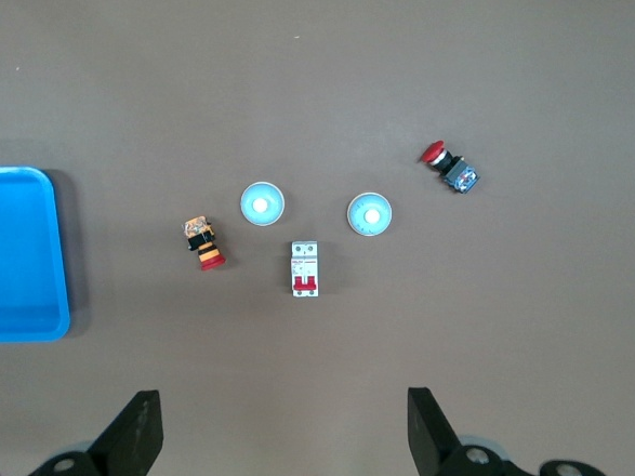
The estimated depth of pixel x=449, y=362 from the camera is 65.9 centimeters.
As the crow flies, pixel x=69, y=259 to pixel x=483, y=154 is 64.2 centimeters.
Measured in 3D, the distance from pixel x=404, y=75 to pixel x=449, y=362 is 44.1 centimeters.
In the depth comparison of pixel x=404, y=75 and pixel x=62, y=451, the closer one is pixel x=404, y=75.
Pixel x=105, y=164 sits 61.6 centimeters from the camera.
